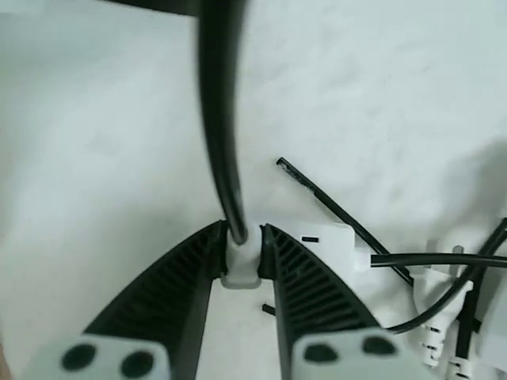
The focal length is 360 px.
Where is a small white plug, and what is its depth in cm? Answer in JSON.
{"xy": [458, 367], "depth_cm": 15.5}
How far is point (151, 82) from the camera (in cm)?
19.0
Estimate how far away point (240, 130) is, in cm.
18.8
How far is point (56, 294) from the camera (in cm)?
15.4
